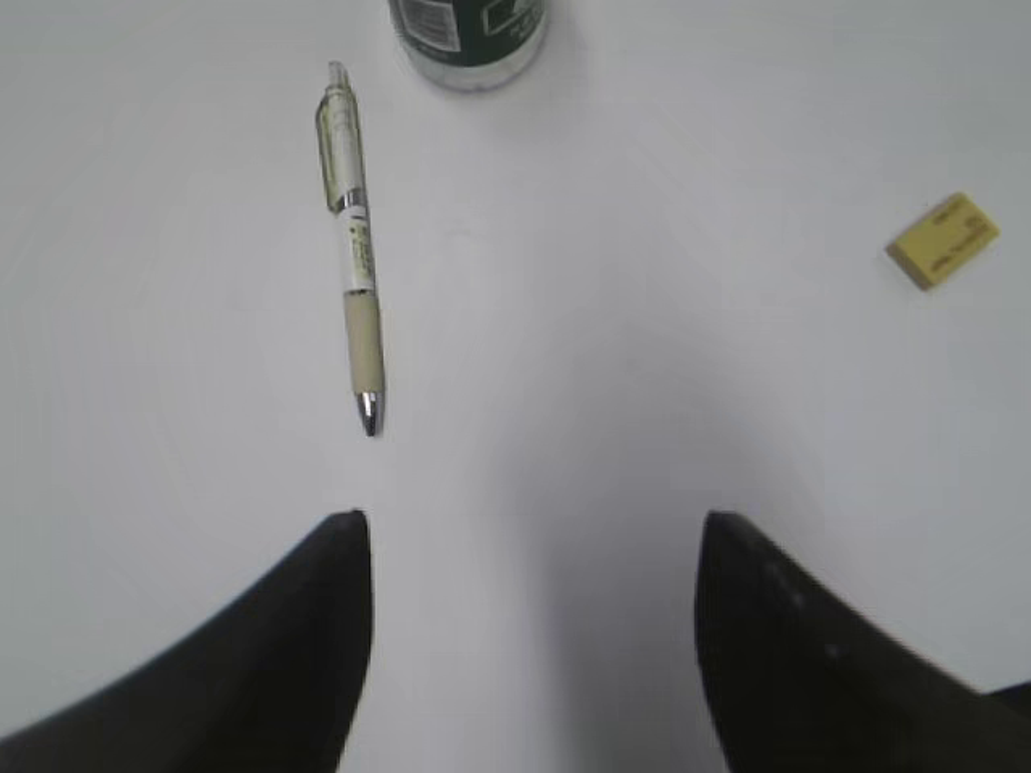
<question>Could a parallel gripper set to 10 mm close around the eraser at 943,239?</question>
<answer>nope</answer>
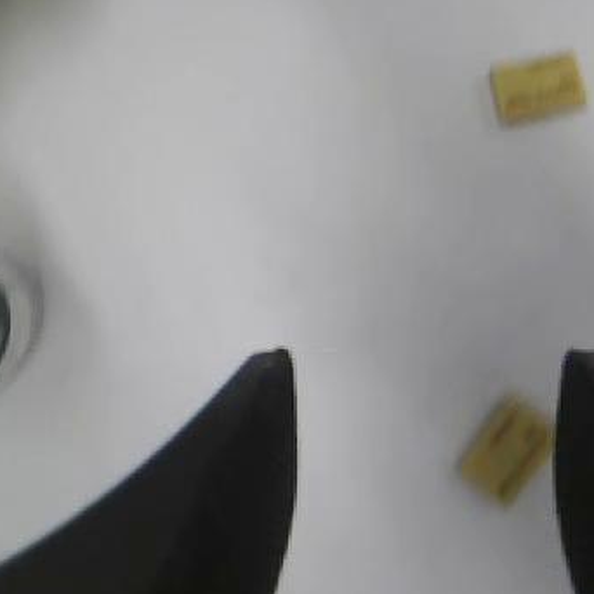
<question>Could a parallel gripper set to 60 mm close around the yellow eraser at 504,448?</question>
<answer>yep</answer>
